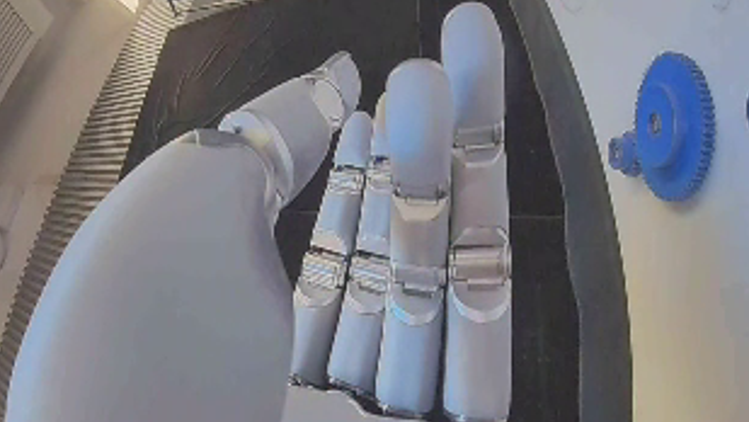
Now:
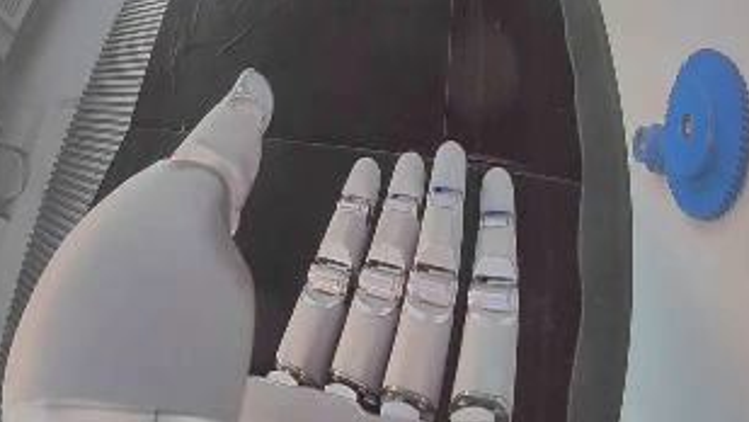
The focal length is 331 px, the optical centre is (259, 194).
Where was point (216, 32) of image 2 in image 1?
[197, 110]
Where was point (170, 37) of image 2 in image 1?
[152, 116]
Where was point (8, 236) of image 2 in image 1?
out of view
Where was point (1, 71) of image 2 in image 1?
out of view
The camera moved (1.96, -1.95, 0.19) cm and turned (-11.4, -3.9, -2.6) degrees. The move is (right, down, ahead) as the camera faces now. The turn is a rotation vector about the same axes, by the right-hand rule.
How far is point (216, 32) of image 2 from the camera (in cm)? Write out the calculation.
Match in image 1: (197, 110)
Lens distortion: too large to triangulate
Depth by eye ≈ 105.1 cm
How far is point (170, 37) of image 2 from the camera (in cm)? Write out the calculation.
Match in image 1: (152, 116)
Lens distortion: too large to triangulate
Depth by eye ≈ 116.4 cm
